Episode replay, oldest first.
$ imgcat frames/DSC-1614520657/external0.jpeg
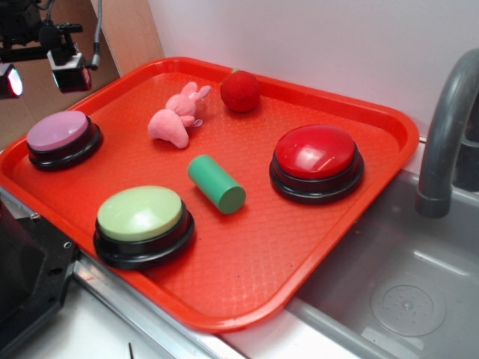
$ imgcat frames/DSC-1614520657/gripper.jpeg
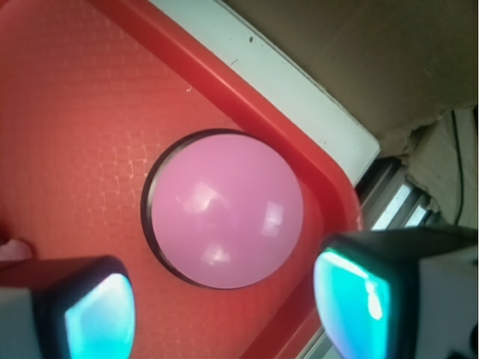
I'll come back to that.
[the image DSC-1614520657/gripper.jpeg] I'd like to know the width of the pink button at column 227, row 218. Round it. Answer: 3 in
